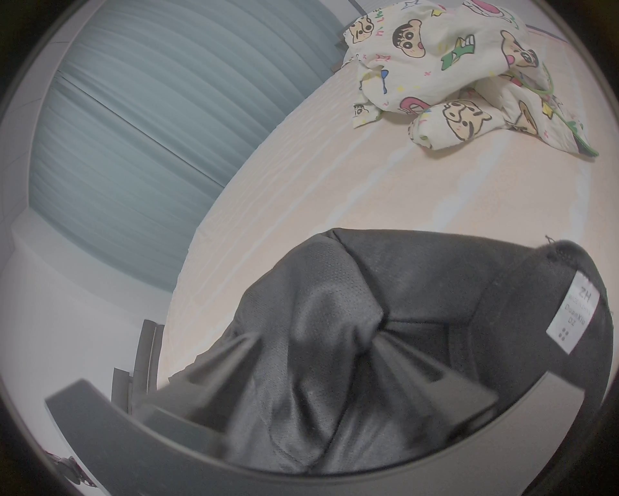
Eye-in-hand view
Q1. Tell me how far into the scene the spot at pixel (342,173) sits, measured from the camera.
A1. Looks like 18.3 cm.

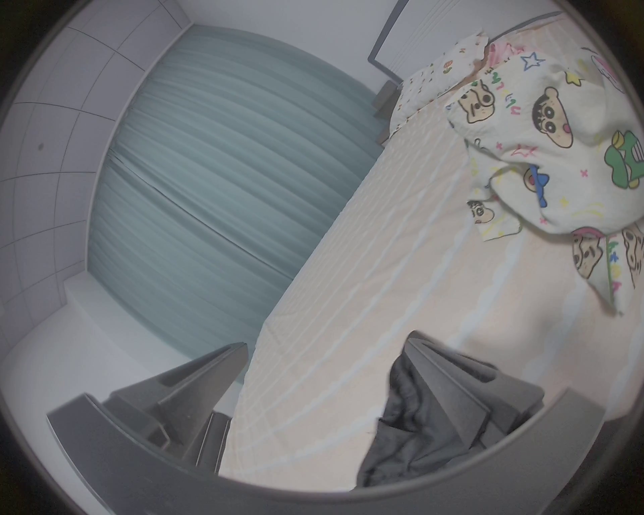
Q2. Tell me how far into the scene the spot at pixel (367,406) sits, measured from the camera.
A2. Looks like 16.7 cm.

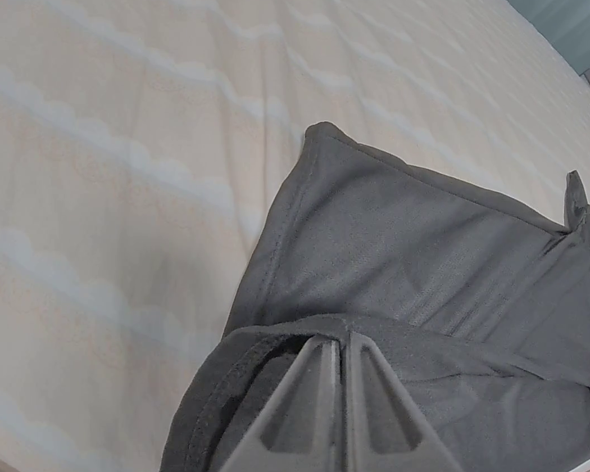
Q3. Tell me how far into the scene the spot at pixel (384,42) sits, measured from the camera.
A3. Looks like 27.6 cm.

